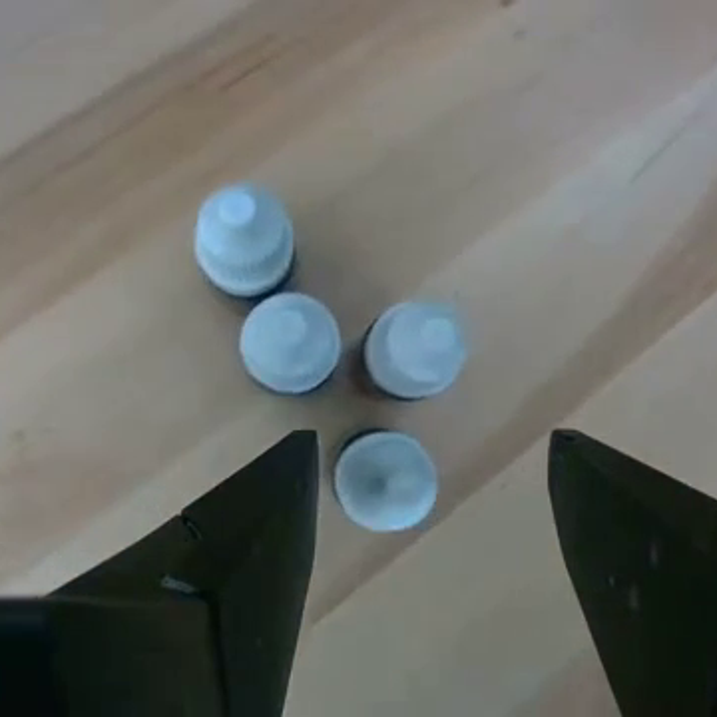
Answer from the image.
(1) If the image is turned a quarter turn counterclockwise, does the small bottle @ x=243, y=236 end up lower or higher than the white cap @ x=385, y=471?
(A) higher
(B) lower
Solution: B
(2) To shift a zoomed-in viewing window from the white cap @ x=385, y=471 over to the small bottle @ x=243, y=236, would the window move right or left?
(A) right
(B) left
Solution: B
